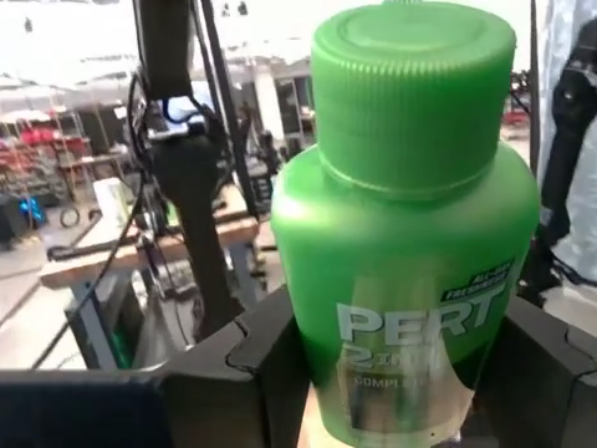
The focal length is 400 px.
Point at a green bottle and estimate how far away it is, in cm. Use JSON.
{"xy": [403, 213], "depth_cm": 5.4}
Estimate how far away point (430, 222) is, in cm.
5.4
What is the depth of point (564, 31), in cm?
206.2
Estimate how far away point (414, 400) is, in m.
0.075
